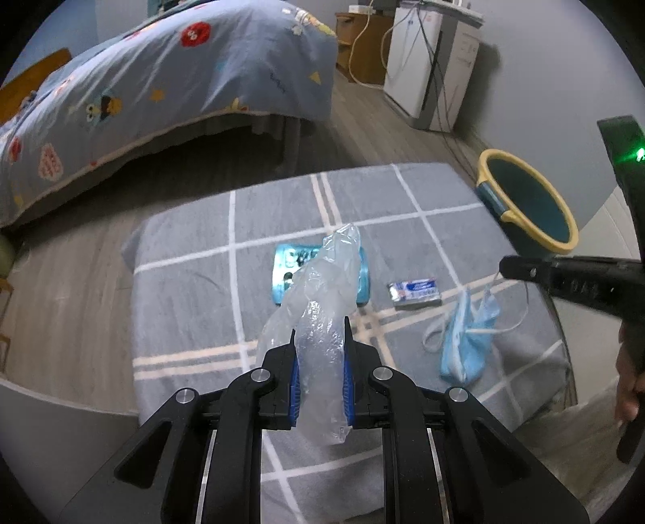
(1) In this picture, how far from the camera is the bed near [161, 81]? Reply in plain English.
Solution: That's 38.6cm.
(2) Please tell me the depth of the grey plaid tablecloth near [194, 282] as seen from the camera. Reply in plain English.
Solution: 24.9cm from the camera.
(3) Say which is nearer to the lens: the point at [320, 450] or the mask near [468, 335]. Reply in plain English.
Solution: The nearer one is the point at [320, 450].
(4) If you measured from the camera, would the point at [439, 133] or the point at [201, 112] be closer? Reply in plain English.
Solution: The point at [201, 112], it seems.
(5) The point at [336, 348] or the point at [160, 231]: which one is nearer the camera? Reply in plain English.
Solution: It's the point at [336, 348].
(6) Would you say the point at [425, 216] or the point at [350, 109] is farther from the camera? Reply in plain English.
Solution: The point at [350, 109] is the farther one.
